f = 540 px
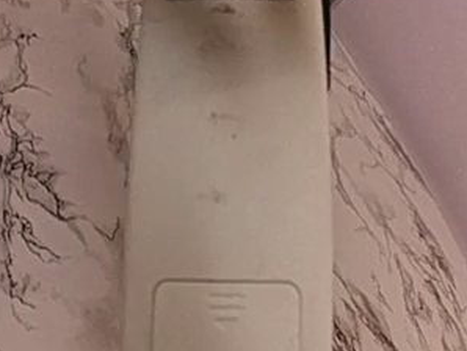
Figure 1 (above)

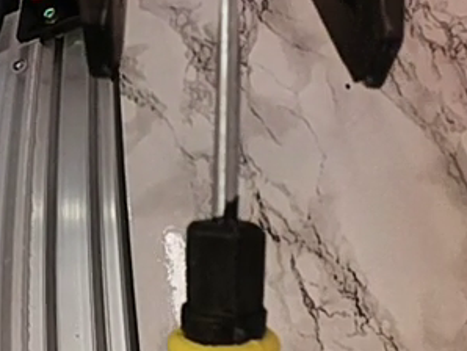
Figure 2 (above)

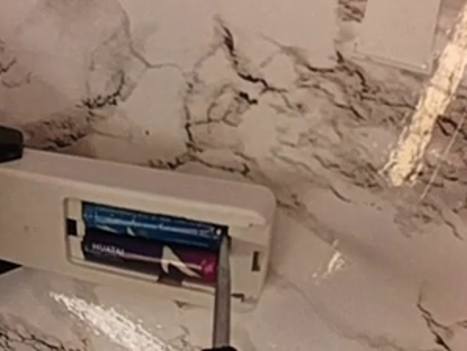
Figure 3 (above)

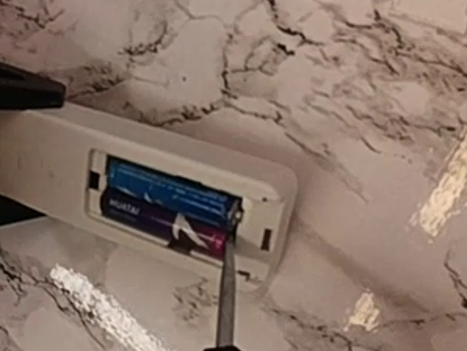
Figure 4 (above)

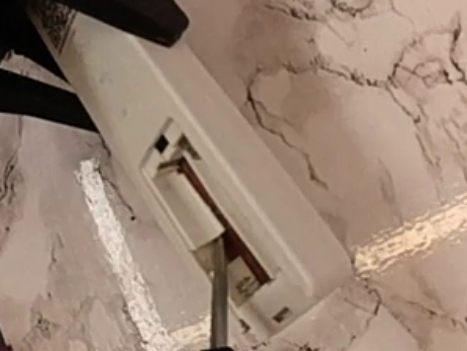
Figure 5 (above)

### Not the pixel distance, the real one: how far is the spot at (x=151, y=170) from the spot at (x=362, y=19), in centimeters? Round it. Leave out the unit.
13

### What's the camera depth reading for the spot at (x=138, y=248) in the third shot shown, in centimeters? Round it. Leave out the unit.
16

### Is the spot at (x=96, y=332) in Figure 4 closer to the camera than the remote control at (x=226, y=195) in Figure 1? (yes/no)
no

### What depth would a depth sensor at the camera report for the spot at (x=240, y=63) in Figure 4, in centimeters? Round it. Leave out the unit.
18

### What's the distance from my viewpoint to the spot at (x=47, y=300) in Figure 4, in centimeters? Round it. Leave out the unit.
19

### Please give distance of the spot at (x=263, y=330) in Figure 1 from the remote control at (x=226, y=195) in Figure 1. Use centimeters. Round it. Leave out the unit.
2

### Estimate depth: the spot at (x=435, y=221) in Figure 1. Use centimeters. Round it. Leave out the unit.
58

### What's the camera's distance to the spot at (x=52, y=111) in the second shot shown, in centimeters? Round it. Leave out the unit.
35

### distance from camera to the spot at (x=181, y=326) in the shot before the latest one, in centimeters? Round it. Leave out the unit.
18

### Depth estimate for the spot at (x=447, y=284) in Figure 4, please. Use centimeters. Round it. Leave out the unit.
15

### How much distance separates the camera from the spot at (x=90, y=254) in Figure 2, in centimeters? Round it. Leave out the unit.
28

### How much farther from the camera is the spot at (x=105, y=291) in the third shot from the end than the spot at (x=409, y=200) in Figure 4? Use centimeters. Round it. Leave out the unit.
3

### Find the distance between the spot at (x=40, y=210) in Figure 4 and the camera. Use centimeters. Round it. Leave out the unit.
18

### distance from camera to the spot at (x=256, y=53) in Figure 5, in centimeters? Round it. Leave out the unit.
23

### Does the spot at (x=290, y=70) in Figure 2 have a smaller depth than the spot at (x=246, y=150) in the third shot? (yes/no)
no

